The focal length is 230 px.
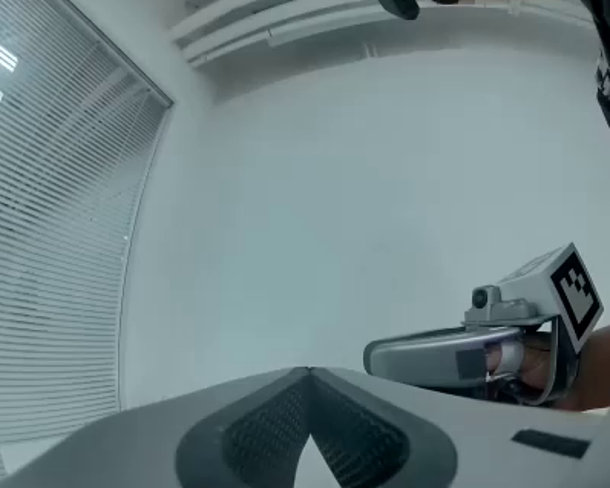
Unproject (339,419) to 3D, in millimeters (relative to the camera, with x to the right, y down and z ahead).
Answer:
(13, 69, 77)

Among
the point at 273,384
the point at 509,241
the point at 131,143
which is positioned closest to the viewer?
the point at 273,384

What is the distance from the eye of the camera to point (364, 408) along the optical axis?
0.065m

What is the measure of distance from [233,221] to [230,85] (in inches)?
47.82

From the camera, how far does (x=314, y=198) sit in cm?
102.3

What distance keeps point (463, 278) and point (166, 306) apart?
1.371 metres

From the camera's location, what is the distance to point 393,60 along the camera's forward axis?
1.178 metres

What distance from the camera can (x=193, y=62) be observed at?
1.294 m

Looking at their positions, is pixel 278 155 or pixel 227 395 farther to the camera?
pixel 278 155

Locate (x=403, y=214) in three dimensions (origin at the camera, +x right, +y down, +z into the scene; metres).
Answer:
(0.398, -0.123, 0.883)

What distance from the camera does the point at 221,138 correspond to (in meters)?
1.356

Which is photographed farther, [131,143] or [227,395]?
[131,143]

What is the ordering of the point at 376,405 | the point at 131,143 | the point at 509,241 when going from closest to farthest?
the point at 376,405 < the point at 509,241 < the point at 131,143

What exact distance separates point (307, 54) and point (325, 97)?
0.590m

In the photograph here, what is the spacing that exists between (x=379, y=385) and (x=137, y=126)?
1.435 metres

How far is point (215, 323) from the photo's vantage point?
981mm

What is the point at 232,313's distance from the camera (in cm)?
97.3

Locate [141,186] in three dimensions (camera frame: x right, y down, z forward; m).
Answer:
(-0.811, -0.290, 1.010)

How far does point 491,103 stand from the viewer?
0.911 metres

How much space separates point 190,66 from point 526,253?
218.3cm

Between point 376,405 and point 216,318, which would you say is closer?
point 376,405

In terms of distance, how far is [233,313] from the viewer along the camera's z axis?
3.184 ft

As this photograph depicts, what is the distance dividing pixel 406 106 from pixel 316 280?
98.9cm
